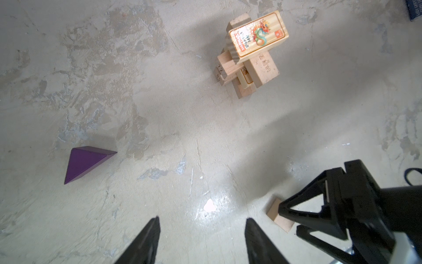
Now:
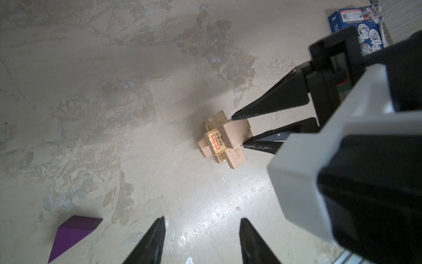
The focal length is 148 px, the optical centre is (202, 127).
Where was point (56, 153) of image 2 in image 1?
[68, 82]
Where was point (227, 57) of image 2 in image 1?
out of view
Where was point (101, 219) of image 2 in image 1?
[115, 152]
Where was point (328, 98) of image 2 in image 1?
moved
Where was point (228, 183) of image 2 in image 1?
[252, 123]
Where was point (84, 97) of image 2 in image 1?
[92, 24]
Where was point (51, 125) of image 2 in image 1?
[61, 53]
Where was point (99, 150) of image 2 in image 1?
[110, 80]
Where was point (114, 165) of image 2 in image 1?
[126, 96]
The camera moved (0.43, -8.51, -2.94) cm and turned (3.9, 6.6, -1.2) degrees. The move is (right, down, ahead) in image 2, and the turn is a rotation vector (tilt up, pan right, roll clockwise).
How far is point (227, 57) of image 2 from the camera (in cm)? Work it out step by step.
Same point in image 1: out of view, so can't triangulate
Estimated depth ≈ 30.1 cm
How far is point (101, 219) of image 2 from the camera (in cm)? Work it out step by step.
Same point in image 1: (115, 152)
Lens distortion: small, but non-square pixels can throw off triangulation
Estimated depth ≈ 22.0 cm
